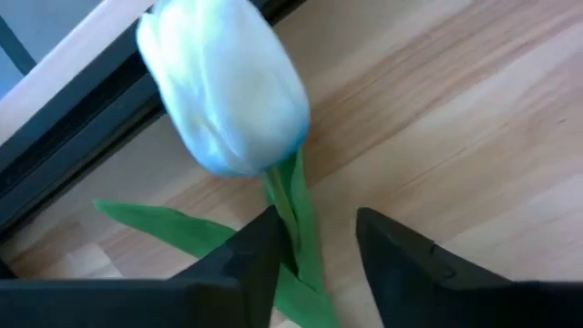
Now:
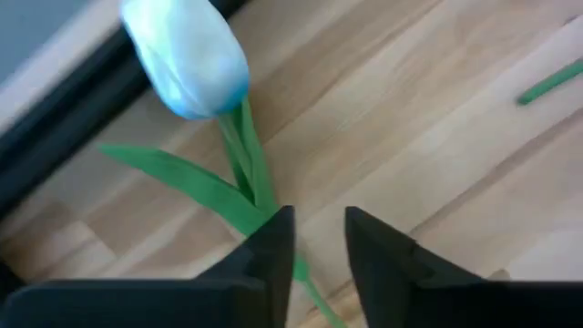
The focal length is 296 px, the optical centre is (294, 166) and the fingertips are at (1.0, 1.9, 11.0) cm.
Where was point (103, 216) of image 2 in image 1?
[122, 243]
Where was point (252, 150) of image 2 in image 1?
[299, 205]
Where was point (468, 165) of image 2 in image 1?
out of view
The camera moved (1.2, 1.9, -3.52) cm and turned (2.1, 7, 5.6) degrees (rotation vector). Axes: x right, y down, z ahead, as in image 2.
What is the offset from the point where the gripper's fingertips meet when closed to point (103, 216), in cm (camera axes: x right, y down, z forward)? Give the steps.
In image 1: (122, 243)
Lens distortion: small
With the camera's turn undone = (122, 243) rotated by (-2.1, -7, -5.6) degrees = (77, 282)
Disparity in y = 282 - 216 = 66 px
Pixels from centre = 282 - 166 = 116 px
Depth = (focal length × move down - pixels from centre × move ahead) / disparity = (296 × 1.9 - 116 × (-3.52)) / 66 = (562.4 - (-408.32)) / 66 = 970.72 / 66 = 14.7 cm
Right of the camera = (x - centre x) × depth / focal length = (103 - 294) × 14.7 / 296 = -9.5 cm
Down from the camera = (y - centre y) × depth / focal length = (216 - 166) × 14.7 / 296 = 2.5 cm
From the fingertips = (right, down, depth) - fingertips = (-9.5, 2.5, 14.7) - (1.0, 1.9, 11.0) = (-10.5, 0.6, 3.7) cm
Between the fingers? no
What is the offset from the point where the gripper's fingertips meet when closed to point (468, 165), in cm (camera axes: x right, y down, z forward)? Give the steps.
In image 1: out of view, so can't triangulate
Estimated depth ≈ 14.5 cm
Right of the camera ≈ 8.7 cm
Down from the camera ≈ -0.1 cm
From the fingertips = (right, down, depth) - fingertips = (8.7, -0.1, 14.5) - (1.0, 1.9, 11.0) = (7.7, -2.0, 3.5) cm
Between the fingers? no
